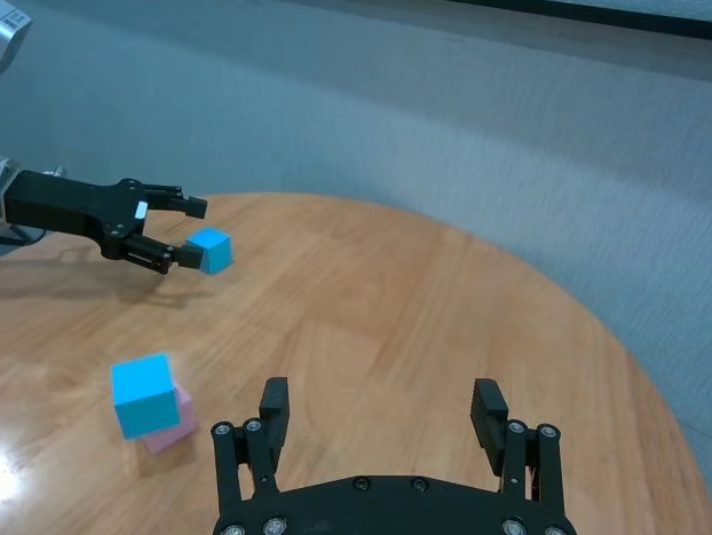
In this image, the depth of pixel 472,38 is roughly 46.4 centimetres.
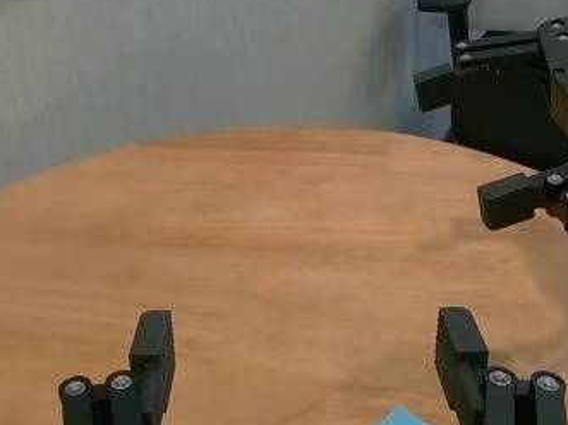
In this image, the depth of pixel 146,40 is roughly 66.3 centimetres.
